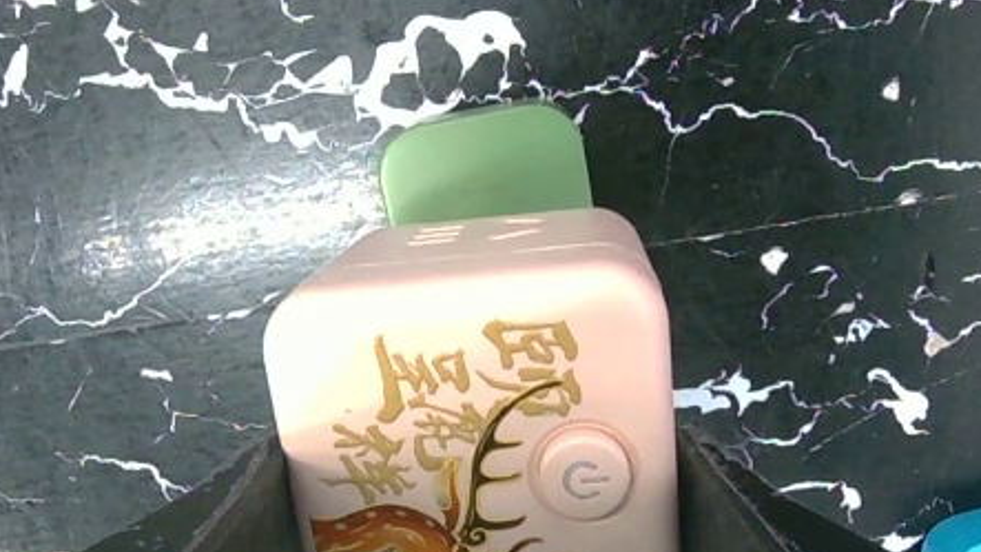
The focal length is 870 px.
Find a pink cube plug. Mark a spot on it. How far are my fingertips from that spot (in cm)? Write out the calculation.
Where the fingertips would meet: pixel (492, 442), depth ~ 14.9 cm
Pink cube plug: pixel (481, 433), depth ~ 11.9 cm
Ahead = object depth - fingertip depth = 11.9 - 14.9 = -3.0 cm
Right of the fingertips ~ -0.1 cm
Down from the fingertips ~ -0.5 cm
Straight-line distance = sqrt(ahead**2 + right**2 + down**2) = sqrt((-3.0)**2 + (-0.1)**2 + (-0.5)**2) = 3.0 cm
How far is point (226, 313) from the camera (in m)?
0.229
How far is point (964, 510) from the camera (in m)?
0.238
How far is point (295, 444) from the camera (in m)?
0.122
